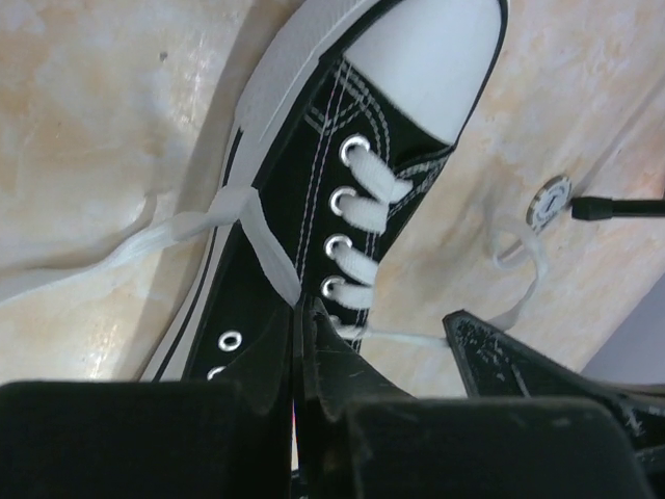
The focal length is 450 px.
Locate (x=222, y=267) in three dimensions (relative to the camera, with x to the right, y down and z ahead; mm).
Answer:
(-37, 6, 151)

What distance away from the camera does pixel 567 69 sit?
25.0cm

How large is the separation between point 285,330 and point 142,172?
0.077m

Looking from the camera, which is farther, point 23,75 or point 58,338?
point 58,338

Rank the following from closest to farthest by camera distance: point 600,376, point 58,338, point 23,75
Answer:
1. point 23,75
2. point 58,338
3. point 600,376

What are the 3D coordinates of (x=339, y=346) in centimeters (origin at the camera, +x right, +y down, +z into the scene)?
(0.1, 2.2, 10.1)

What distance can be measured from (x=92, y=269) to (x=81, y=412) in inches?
5.53

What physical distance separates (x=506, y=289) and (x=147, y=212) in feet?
0.976

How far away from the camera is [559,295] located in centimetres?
44.5

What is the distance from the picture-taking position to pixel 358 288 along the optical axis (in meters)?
0.162

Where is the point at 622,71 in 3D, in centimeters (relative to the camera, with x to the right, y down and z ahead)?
(17.6, -10.8, 28.3)

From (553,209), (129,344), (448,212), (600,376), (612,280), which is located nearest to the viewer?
(129,344)

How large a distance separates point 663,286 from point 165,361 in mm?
728

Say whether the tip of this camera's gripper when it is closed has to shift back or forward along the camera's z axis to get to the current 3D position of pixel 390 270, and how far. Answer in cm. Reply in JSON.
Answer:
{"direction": "forward", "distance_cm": 11.2}

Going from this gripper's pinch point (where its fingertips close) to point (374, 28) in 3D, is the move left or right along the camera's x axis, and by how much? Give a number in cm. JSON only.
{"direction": "right", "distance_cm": 2.2}

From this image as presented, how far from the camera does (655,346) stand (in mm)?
672

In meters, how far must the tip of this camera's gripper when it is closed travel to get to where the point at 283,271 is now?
0.013

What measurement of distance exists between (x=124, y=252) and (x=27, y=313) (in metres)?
0.039

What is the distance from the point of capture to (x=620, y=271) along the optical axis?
0.514 meters

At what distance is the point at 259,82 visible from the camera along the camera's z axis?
5.50 inches

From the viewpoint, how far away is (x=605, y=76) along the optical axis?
275 mm

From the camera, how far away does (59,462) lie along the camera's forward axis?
29 millimetres

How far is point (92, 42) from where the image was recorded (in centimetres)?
11.8

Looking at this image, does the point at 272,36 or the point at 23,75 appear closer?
the point at 23,75

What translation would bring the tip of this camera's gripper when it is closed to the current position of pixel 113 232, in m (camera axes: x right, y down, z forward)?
(-0.066, -0.025, 0.003)

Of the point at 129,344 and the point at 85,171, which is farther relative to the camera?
the point at 129,344

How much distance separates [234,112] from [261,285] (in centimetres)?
6.1
